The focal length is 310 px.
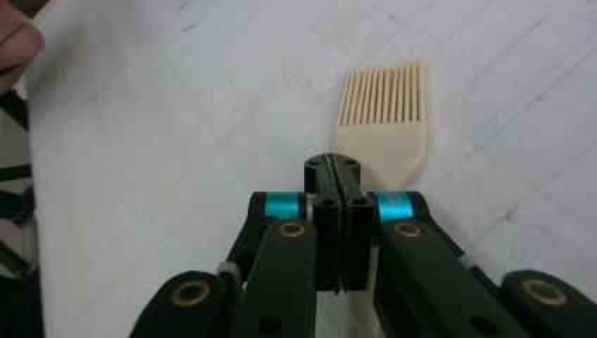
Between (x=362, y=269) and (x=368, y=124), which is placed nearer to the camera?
(x=362, y=269)

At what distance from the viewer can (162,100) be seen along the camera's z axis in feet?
0.586

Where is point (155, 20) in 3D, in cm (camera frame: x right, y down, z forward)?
(-10.3, -10.7, 21.9)

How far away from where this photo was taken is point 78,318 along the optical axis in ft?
0.466

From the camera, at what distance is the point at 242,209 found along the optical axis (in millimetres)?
126

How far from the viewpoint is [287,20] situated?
0.160 metres

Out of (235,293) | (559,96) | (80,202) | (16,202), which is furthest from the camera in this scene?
(16,202)

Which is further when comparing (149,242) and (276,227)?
(149,242)

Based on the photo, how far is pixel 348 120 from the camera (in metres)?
0.122

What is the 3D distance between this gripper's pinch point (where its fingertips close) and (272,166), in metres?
0.026

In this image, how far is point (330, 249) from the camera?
0.074 meters

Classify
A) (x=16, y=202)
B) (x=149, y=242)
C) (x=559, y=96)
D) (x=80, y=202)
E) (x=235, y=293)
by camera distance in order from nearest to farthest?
(x=235, y=293) → (x=559, y=96) → (x=149, y=242) → (x=80, y=202) → (x=16, y=202)

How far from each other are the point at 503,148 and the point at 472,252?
0.034 m

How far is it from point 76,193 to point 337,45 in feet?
0.557

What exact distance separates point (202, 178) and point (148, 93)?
8.3cm

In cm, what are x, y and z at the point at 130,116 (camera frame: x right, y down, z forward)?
(-10.3, -3.2, 18.7)

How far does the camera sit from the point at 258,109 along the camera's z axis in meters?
0.144

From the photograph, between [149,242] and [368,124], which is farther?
[149,242]

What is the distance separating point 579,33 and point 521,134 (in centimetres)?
4.0

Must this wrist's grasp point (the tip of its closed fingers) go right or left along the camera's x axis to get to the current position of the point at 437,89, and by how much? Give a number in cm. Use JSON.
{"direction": "right", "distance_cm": 4.2}

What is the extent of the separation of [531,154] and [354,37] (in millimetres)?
84

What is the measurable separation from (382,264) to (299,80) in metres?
0.096

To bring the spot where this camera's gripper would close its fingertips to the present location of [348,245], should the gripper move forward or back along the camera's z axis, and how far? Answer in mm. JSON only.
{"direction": "back", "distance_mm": 38}

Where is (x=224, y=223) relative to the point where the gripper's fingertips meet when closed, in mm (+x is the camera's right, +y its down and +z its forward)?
(-40, 16, 15)

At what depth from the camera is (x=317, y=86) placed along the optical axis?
0.135m

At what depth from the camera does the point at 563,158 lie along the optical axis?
3.45 inches

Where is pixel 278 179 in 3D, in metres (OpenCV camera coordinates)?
(-0.008, 0.005, 0.125)
